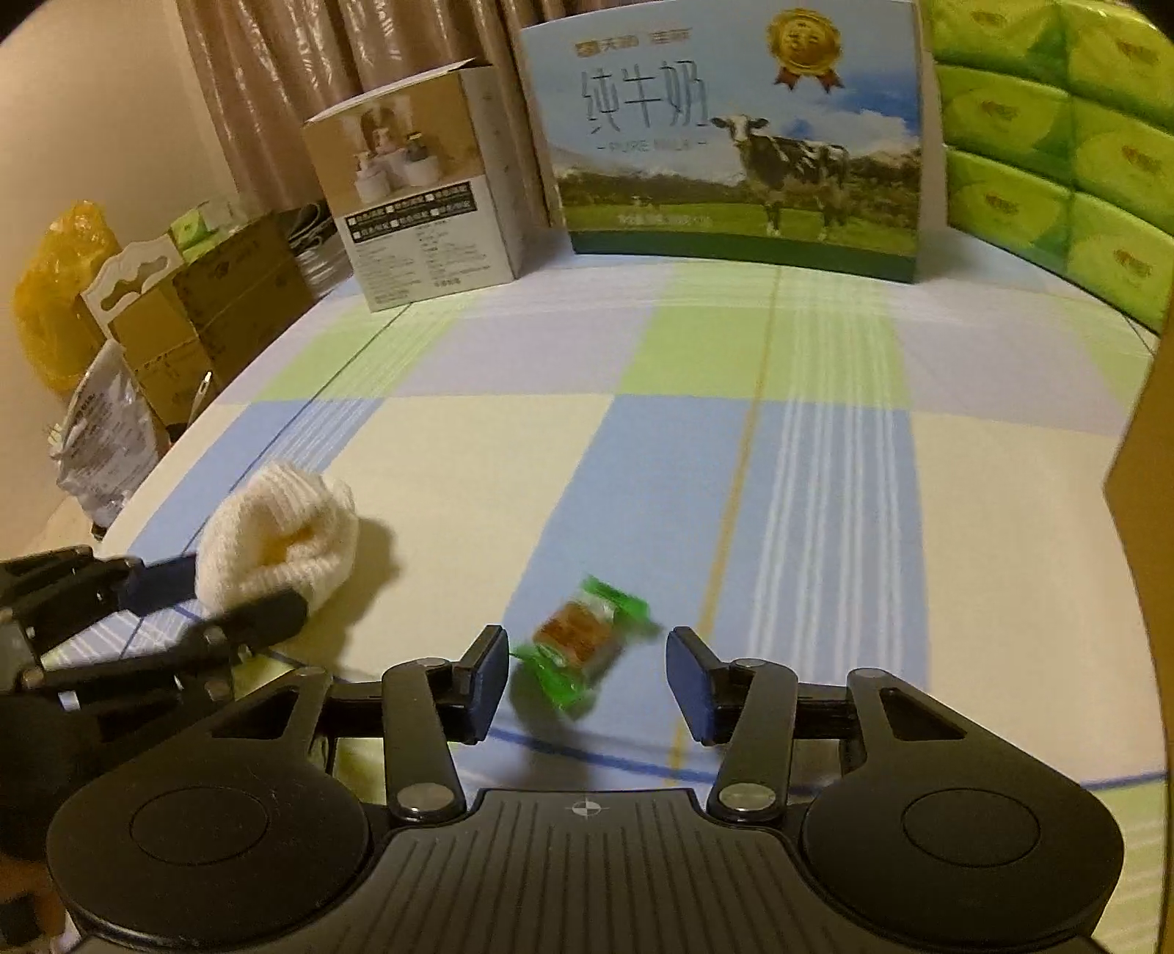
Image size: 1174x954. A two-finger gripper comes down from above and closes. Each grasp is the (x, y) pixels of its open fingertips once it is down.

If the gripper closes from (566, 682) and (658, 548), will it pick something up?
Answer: No

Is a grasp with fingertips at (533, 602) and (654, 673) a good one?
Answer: Yes

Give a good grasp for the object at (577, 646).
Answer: [[543, 612], [630, 677]]

